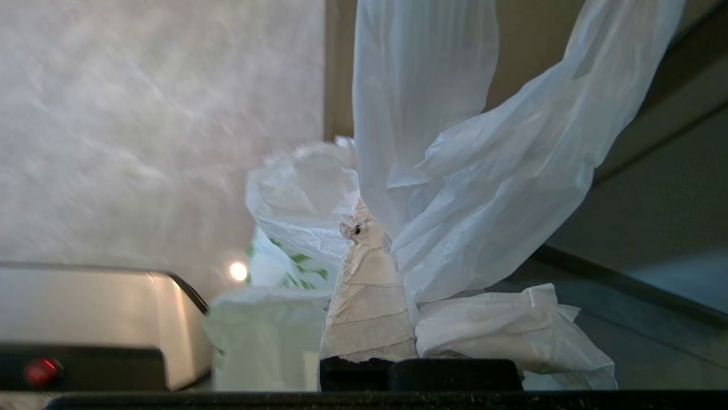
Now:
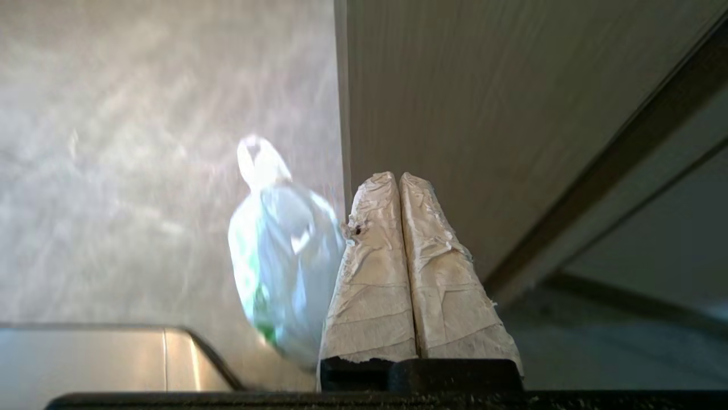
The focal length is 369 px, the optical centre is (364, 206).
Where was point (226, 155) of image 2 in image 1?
[202, 101]
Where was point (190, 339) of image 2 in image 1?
[174, 282]
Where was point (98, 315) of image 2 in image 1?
[77, 253]
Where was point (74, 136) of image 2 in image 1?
[37, 67]
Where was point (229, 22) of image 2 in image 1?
out of view
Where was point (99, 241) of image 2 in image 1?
[73, 181]
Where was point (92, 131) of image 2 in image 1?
[57, 63]
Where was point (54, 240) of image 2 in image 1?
[24, 177]
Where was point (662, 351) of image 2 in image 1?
[589, 307]
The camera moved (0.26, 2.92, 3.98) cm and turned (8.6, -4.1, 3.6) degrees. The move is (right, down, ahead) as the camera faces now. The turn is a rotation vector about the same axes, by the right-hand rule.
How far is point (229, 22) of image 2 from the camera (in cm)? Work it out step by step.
Match in image 1: out of view, so can't triangulate
Depth ~ 120.0 cm
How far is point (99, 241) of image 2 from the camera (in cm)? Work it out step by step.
Match in image 1: (73, 181)
Lens distortion: small
Without the rotation = (73, 181) rotated by (-8.6, 4.1, -3.6) degrees = (113, 253)
Disparity in x = 113 - 99 = 14 px
Pixels from centre = 113 - 364 = -251 px
Depth = (focal length * move right - pixels from centre * move ahead) / disparity = (369 * 0.26 - (-251) * 3.98) / 14 = (95.94 - (-998.98)) / 14 = 1094.92 / 14 = 78.2 cm
